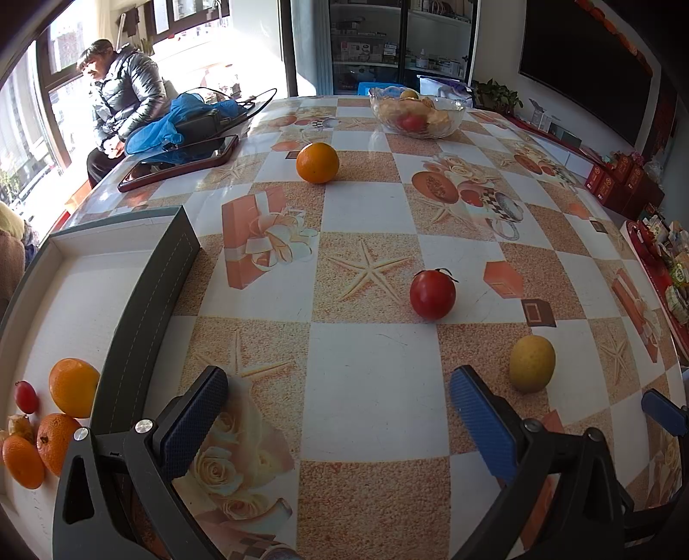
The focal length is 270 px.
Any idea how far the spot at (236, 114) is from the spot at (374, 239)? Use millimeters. 344 millimetres
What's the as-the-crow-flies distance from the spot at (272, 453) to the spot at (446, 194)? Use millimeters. 214 millimetres
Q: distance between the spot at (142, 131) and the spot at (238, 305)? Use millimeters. 394 millimetres
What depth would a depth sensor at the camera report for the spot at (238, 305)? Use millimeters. 134 millimetres
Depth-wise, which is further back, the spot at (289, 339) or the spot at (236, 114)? the spot at (236, 114)
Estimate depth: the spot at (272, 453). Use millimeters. 92 millimetres
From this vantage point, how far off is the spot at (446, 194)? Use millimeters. 195 millimetres
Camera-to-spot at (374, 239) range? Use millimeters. 162 millimetres
